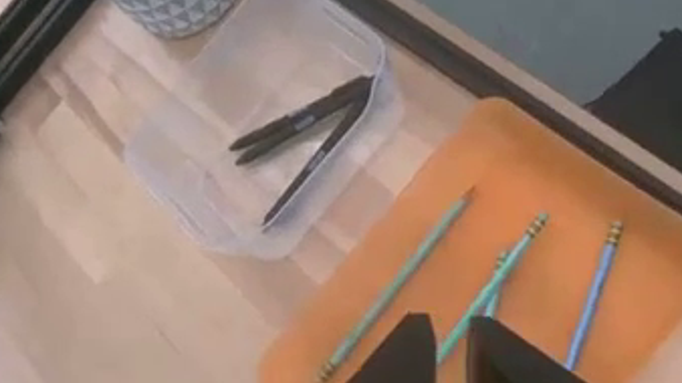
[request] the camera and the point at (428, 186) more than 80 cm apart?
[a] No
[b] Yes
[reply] a
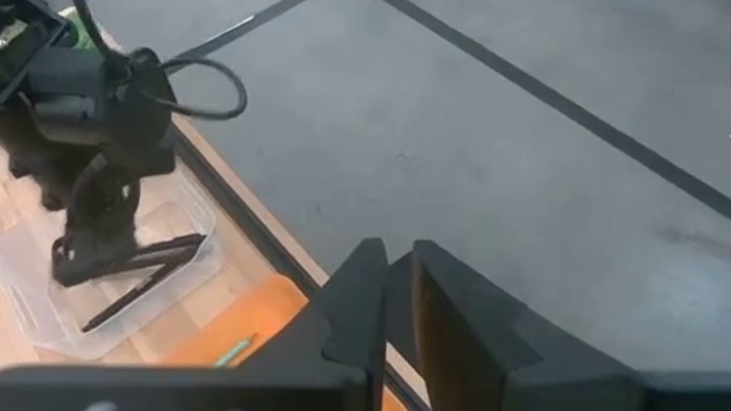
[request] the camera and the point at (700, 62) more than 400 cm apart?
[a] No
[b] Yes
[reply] a
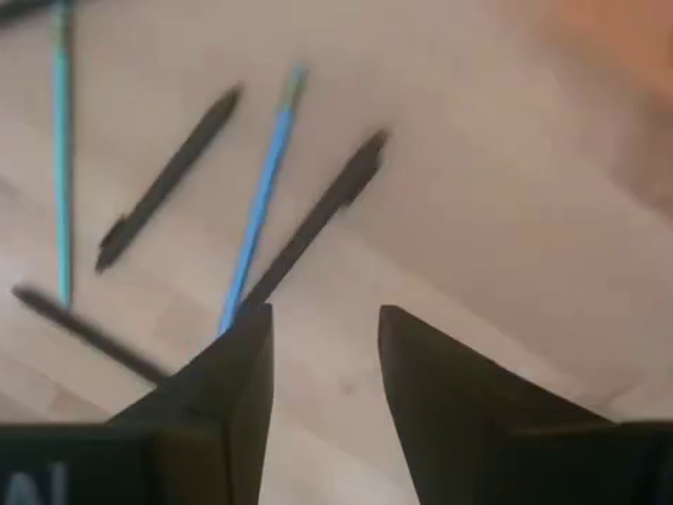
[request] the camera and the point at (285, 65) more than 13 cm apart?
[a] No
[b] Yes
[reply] b
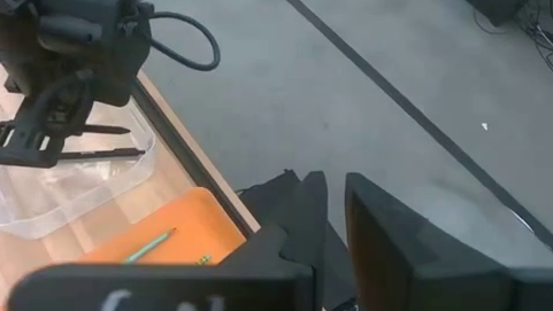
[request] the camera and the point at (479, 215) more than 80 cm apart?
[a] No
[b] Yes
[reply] b
